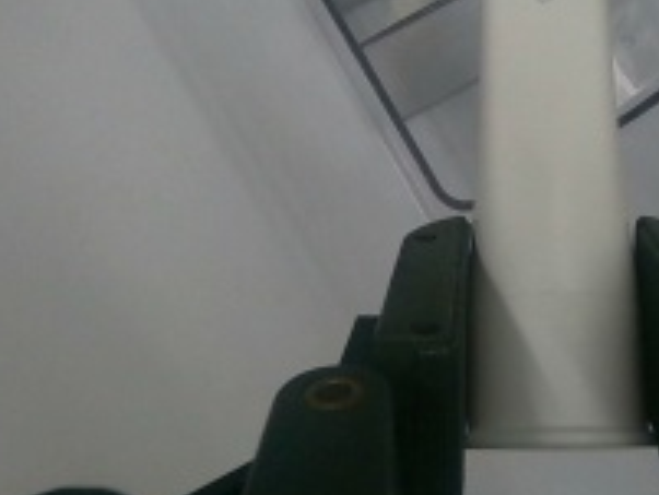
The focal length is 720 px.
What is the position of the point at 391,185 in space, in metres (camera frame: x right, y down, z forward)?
(0.021, -0.020, 0.233)

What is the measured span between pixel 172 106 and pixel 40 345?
85mm

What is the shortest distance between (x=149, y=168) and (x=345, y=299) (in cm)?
7.6

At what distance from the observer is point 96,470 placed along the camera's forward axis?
0.790ft

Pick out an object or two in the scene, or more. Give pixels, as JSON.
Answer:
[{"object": "flat white bar", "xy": [545, 145]}]

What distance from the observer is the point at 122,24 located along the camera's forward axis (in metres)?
0.25

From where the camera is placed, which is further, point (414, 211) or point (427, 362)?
point (414, 211)

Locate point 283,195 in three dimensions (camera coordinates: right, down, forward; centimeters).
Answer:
(-1.3, -1.7, 23.8)

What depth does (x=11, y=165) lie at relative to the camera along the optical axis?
249 millimetres

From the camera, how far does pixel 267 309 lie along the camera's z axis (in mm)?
236

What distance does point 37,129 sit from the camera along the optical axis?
249 millimetres

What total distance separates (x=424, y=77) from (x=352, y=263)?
0.07m

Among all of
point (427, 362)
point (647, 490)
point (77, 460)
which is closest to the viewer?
point (427, 362)

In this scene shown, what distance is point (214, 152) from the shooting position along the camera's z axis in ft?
0.79

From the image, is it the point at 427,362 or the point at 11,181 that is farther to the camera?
the point at 11,181

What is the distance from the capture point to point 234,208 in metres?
0.24

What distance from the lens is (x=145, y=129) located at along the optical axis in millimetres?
245

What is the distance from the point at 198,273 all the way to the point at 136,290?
0.02m
